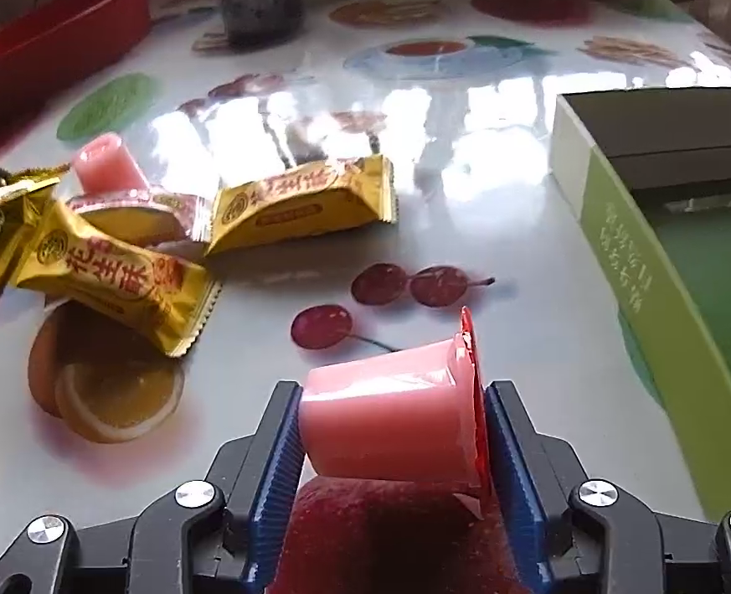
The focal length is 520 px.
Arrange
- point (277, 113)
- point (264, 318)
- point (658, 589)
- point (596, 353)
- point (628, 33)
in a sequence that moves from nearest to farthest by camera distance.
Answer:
point (658, 589) → point (596, 353) → point (264, 318) → point (277, 113) → point (628, 33)

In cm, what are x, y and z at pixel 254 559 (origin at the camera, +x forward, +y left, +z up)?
(7.2, 1.8, -4.1)

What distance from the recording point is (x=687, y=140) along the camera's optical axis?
0.196 meters

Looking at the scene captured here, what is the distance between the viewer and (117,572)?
0.066m

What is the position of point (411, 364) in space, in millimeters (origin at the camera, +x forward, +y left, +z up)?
(108, -10, -14)

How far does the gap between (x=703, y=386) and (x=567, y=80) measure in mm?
212

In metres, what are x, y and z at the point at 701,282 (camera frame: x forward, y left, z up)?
(0.156, -0.119, 0.003)

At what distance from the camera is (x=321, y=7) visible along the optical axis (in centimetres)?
38.6

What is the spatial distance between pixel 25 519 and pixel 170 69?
324 mm

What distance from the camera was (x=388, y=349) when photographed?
0.532ft

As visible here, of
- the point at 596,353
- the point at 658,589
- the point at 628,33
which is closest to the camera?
the point at 658,589

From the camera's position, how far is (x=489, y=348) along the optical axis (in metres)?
0.157

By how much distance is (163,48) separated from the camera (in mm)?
382

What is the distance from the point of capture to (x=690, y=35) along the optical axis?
0.964 feet

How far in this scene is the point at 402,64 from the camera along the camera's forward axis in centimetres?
29.1

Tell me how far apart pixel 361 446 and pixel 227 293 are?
10.2cm

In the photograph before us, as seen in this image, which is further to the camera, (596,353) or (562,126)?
(562,126)

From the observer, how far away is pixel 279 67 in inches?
12.27

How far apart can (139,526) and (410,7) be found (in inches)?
15.39

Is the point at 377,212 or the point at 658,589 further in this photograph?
the point at 377,212

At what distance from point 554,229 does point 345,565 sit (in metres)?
0.139

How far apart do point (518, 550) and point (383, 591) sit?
0.167 feet

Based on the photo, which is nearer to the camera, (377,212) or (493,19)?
(377,212)
